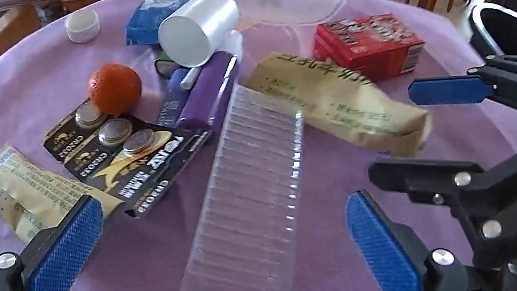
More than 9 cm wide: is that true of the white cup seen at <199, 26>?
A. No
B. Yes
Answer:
A
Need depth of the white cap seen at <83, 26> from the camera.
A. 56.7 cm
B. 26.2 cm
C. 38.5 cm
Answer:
B
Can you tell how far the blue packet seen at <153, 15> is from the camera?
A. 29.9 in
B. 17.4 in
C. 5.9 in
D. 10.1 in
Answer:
D
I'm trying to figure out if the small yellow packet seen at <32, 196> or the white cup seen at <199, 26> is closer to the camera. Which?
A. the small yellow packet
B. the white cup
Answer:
A
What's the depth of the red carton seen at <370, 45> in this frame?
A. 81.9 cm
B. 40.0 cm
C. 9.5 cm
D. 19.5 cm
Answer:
D
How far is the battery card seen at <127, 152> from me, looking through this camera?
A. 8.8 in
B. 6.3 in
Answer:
B
